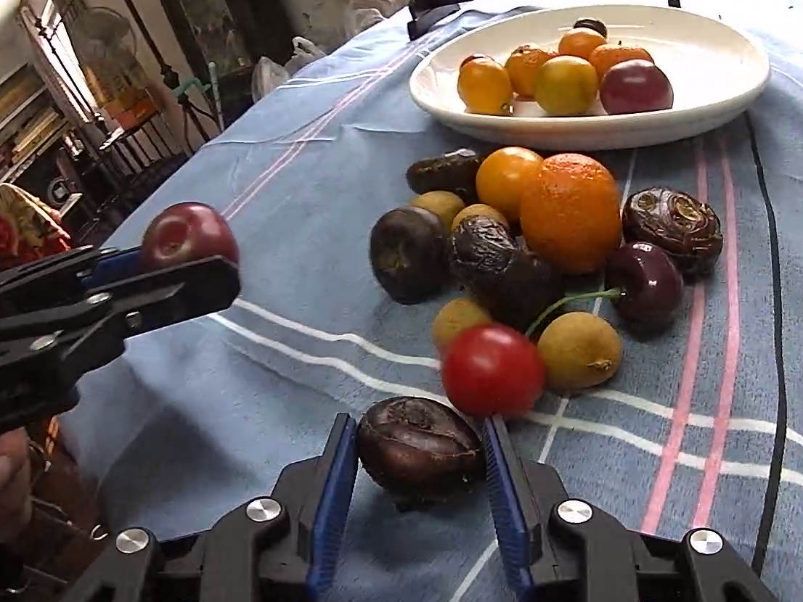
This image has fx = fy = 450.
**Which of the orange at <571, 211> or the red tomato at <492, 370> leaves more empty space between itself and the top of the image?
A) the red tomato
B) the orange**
A)

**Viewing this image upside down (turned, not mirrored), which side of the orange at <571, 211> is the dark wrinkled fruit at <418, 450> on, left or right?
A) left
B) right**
B)

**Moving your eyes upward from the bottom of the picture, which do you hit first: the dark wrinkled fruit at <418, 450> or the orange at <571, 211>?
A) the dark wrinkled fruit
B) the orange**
A)

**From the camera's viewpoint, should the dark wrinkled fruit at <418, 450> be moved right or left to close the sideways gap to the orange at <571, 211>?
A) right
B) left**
A)

